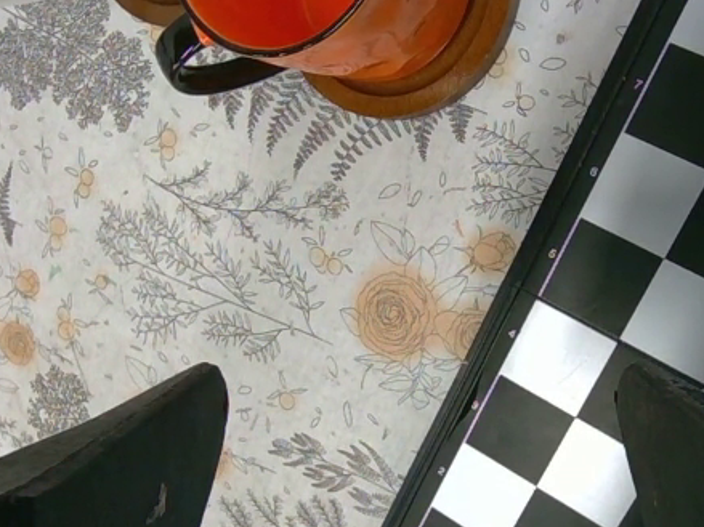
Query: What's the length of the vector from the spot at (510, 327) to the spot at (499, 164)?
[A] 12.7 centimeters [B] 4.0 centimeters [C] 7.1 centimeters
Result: C
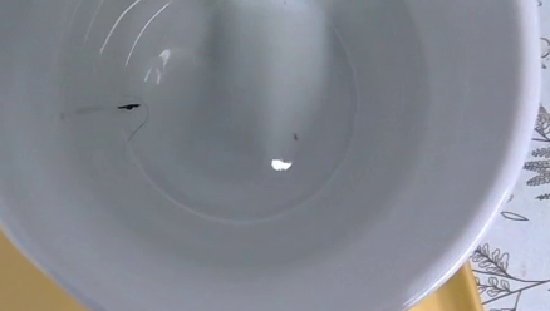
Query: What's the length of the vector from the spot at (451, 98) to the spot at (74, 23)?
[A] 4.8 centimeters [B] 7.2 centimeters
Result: B
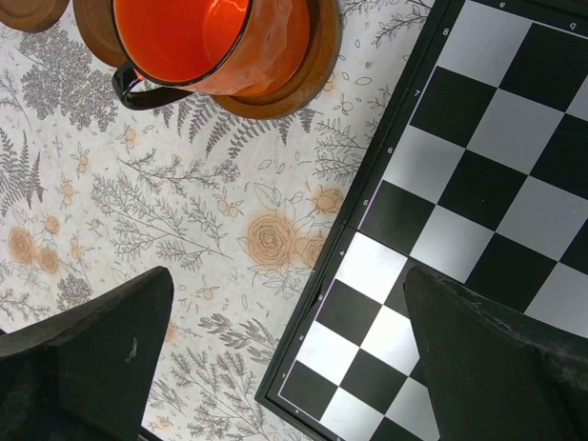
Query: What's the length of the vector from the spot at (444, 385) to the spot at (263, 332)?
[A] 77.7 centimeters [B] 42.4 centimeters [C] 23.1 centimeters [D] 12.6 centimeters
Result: C
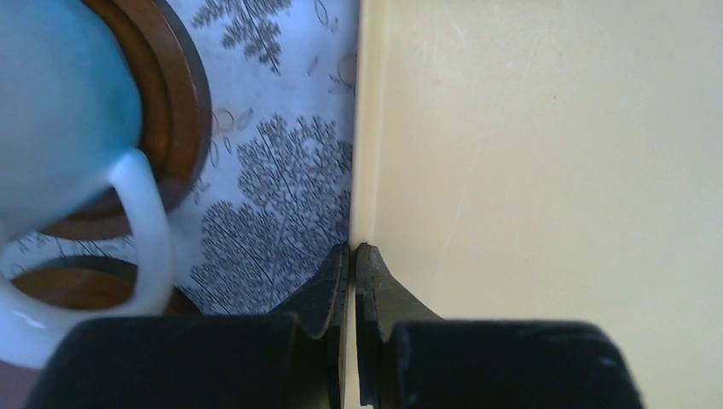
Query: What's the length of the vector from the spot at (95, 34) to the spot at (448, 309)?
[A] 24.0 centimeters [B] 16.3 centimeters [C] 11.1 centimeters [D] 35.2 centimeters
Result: B
